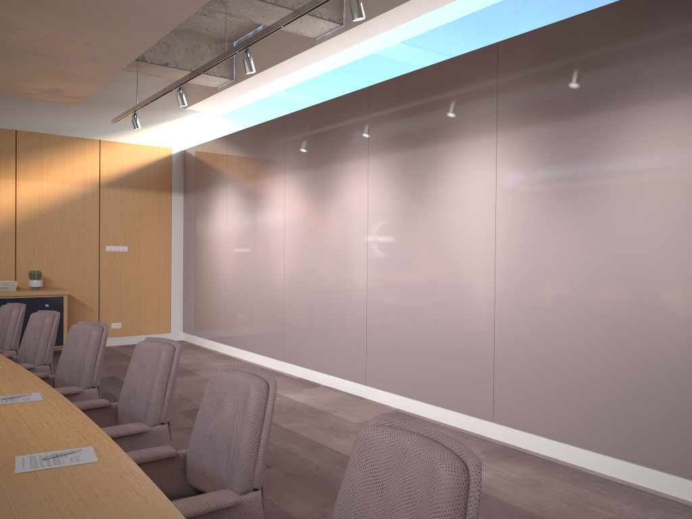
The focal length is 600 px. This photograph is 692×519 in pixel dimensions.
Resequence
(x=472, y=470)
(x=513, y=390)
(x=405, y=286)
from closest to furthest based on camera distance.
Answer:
(x=472, y=470)
(x=513, y=390)
(x=405, y=286)

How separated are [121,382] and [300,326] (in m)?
2.01

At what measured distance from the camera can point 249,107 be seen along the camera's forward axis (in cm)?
847

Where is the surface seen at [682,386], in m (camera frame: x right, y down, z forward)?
(1.96, 0.74, 3.50)

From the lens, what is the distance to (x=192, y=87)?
9296 mm

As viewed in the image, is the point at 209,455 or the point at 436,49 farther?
the point at 436,49

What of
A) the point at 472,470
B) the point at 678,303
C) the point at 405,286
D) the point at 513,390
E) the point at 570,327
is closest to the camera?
the point at 472,470

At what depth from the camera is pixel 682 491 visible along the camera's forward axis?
3505mm

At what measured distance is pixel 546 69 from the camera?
166 inches

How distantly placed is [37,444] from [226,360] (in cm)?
582

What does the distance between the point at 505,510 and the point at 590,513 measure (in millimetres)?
460

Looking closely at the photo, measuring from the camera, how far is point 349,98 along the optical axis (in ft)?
19.9

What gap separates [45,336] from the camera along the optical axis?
4.32 meters

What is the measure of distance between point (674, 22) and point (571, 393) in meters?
2.40

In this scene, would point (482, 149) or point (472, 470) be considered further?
point (482, 149)

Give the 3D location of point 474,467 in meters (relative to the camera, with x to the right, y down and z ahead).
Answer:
(0.29, 0.47, 1.36)

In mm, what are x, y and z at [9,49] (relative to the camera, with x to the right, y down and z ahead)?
(-2817, -1758, 5021)

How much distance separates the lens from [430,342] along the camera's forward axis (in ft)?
16.9

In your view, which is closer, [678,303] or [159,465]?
[159,465]

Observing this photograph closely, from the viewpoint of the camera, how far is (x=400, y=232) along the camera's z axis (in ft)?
17.9

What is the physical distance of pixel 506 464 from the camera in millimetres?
4048

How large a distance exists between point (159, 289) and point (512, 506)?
23.5ft

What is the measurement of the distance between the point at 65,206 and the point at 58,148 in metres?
0.82
